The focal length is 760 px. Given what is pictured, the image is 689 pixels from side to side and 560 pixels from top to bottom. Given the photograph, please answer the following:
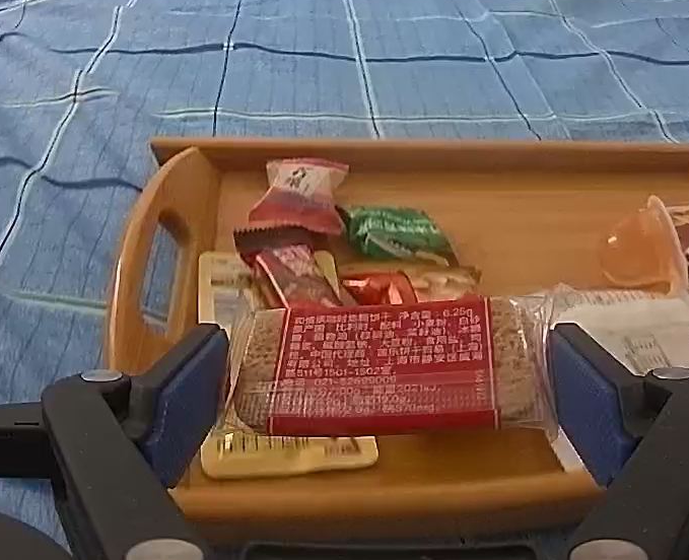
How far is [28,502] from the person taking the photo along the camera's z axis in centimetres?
24.6

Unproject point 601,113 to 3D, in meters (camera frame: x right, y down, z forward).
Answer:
(0.192, -0.122, 0.534)

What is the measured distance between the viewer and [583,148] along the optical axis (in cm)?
44.4

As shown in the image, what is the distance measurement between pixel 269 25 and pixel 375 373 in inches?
21.58

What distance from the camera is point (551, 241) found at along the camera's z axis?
0.393 meters

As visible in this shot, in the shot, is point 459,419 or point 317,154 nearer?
point 459,419

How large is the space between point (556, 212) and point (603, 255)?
6.5 cm

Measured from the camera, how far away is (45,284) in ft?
1.146

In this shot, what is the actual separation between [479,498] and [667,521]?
18.6 cm

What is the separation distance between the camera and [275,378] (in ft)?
0.505

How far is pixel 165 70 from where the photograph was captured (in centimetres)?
55.6

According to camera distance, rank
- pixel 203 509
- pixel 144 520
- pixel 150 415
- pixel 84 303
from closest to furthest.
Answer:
pixel 144 520, pixel 150 415, pixel 203 509, pixel 84 303

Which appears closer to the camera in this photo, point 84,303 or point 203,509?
point 203,509

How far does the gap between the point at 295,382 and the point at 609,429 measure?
6.7cm

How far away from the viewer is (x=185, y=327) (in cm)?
31.9

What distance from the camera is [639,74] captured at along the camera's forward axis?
0.595 m

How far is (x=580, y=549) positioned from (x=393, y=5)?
70.4 centimetres

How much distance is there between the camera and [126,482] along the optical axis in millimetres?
79

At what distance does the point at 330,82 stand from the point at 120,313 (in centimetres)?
31.8

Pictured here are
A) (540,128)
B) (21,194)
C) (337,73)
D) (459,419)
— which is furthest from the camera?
(337,73)

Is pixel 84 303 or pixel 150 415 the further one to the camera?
pixel 84 303

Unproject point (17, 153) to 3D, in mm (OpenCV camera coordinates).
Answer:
(-205, -72, 439)

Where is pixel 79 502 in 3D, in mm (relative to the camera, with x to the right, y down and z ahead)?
(-28, 24, 75)
